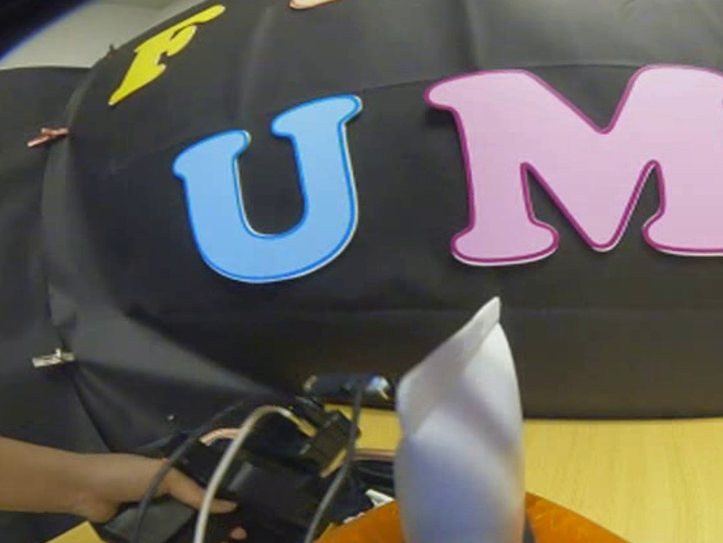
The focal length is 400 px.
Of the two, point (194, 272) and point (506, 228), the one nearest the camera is point (506, 228).
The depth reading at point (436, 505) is 0.062 metres.
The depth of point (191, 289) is 0.660 metres.
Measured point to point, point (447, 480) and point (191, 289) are 0.681 metres apart.
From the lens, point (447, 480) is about 0.062 metres away.
